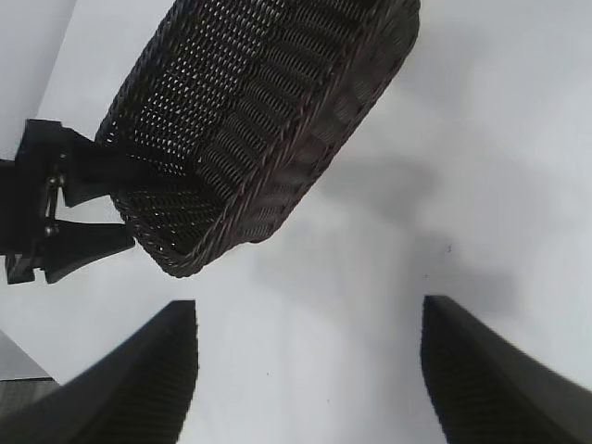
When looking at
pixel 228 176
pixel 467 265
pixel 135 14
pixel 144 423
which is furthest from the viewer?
pixel 135 14

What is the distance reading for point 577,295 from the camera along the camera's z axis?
273 millimetres

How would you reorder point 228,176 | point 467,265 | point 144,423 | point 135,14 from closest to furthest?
point 144,423 < point 467,265 < point 228,176 < point 135,14

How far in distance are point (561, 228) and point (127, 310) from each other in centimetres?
41.5

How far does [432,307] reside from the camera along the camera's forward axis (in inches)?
4.41

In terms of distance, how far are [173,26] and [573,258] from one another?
342mm

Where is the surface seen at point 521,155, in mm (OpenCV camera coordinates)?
(146, -43, 309)

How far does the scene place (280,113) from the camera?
1.349ft

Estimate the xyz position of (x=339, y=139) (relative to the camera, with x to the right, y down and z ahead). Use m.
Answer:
(0.032, -0.061, 0.350)

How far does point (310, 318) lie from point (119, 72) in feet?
1.434

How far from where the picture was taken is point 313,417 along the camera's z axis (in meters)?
0.350

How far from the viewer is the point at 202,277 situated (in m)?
0.440

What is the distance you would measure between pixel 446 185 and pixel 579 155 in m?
0.081

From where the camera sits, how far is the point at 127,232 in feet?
1.246

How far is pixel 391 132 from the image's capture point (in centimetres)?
36.6

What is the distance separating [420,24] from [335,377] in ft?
0.914

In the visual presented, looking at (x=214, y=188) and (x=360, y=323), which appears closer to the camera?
(x=360, y=323)

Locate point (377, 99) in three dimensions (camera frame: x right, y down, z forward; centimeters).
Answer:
(6.2, -9.3, 36.1)

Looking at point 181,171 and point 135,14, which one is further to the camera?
point 135,14

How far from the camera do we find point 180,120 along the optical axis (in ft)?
1.415

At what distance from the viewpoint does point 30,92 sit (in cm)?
72.1

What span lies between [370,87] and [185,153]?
7.78 inches
